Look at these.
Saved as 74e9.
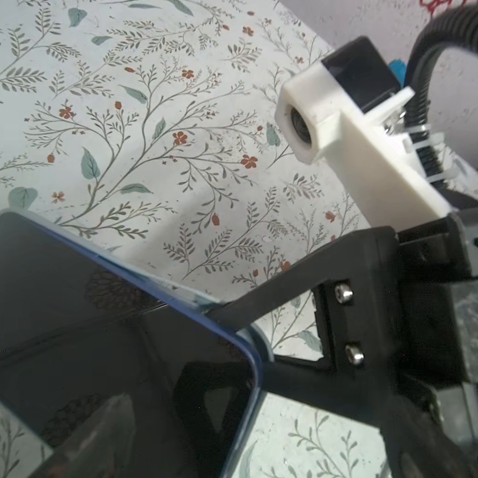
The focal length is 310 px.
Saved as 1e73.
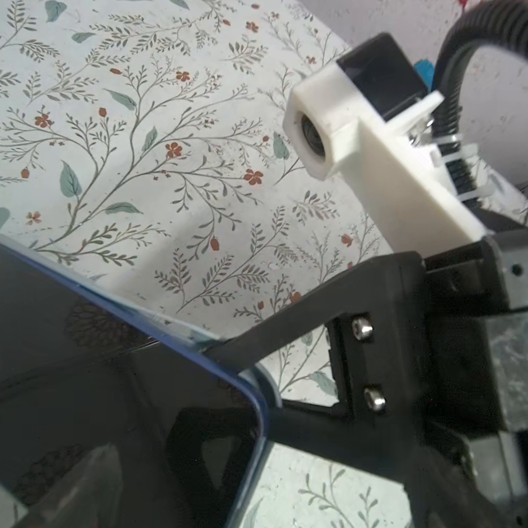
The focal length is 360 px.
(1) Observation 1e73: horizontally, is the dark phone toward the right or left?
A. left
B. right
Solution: A
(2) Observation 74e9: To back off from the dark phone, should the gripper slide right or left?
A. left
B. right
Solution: B
